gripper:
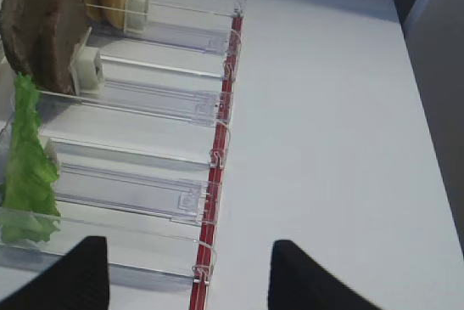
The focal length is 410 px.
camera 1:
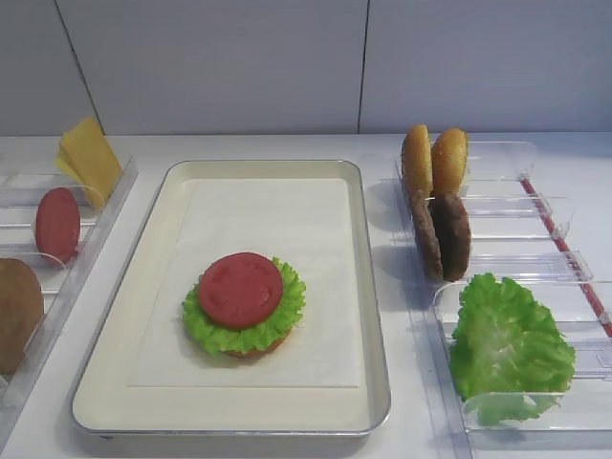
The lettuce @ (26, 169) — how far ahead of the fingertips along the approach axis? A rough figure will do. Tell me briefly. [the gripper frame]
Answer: Estimated 14 centimeters.
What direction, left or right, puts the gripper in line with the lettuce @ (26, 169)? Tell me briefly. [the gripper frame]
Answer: The lettuce @ (26, 169)? left.
